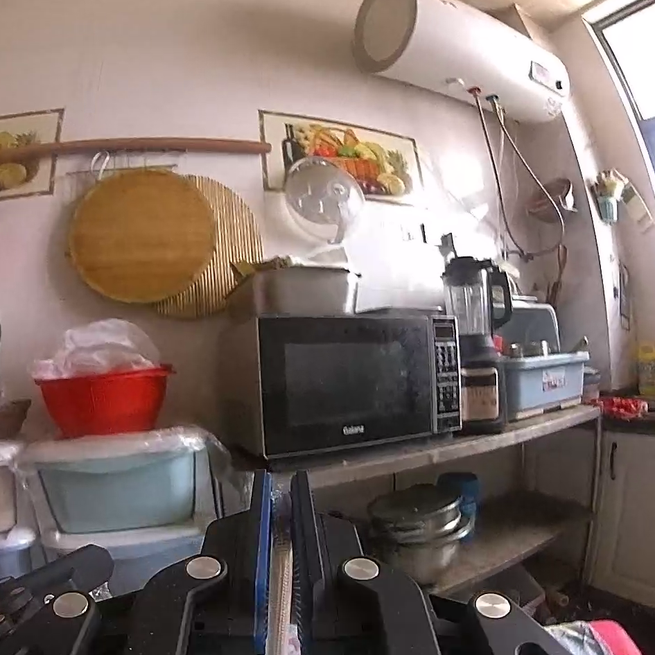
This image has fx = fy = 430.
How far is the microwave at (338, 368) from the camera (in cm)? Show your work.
Real size ≈ 25.1 cm
Edge pixels: (337, 316), (341, 448)
Apparent size = √((341 − 337)² + (448 − 316)²) = 132 px
Distance = focal length × real size ÷ apparent size = 430 × 25.1 ÷ 132 = 81.8 cm
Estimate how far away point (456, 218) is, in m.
1.352
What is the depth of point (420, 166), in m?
1.310
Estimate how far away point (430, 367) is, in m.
0.874
